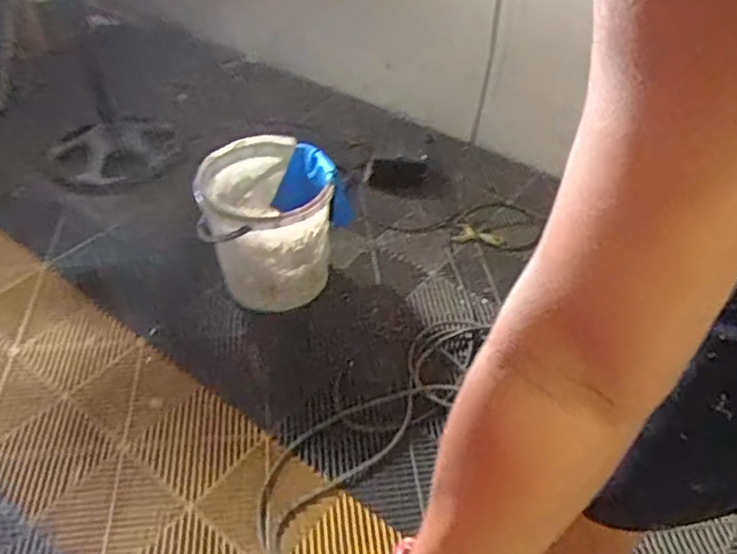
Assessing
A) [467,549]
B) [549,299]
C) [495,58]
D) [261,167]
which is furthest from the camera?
[495,58]

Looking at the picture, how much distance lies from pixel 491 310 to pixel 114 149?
1.148m

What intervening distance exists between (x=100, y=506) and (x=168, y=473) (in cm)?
12.6

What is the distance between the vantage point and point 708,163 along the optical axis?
0.754ft

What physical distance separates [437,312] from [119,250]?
87.5 cm

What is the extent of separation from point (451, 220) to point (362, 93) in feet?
2.351

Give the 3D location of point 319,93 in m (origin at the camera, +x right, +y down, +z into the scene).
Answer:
(-0.168, -0.632, 2.188)

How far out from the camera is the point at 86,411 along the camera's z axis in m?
1.302

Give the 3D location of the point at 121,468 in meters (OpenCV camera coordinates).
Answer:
(-0.471, 0.364, 1.206)

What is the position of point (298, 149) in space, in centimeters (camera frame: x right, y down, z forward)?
(-15.9, -29.1, 144.8)

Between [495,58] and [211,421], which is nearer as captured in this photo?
[211,421]

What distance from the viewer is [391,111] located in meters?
2.219

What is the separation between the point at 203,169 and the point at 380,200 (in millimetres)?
543

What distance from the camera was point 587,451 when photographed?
0.348 m

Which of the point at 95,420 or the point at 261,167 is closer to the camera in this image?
the point at 95,420

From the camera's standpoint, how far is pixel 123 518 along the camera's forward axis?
1129 mm

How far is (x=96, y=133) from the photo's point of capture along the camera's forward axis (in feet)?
5.784

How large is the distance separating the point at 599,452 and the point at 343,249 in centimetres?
130.4

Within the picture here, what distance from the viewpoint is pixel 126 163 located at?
185.6cm

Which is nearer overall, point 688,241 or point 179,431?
point 688,241

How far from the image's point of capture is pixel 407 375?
1369mm

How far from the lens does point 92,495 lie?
3.812ft

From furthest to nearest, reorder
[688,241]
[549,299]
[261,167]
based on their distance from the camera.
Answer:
[261,167]
[549,299]
[688,241]
